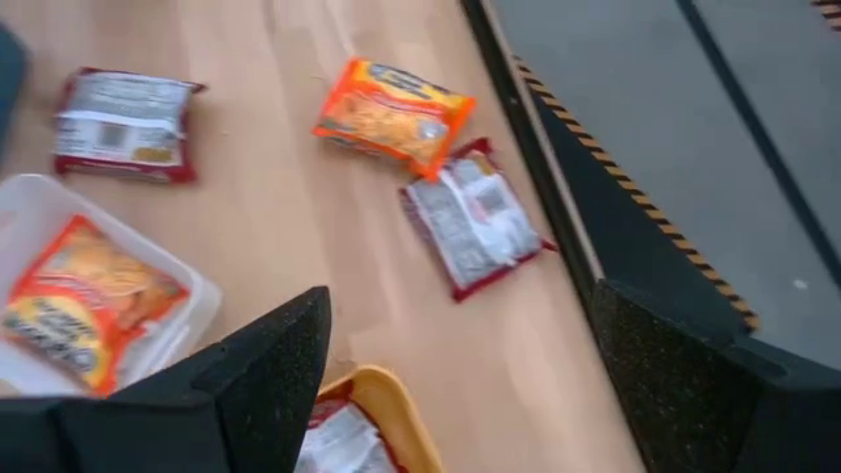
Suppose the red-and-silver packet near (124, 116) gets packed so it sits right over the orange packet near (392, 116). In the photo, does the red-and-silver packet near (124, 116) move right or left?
right
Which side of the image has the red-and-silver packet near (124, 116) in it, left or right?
left
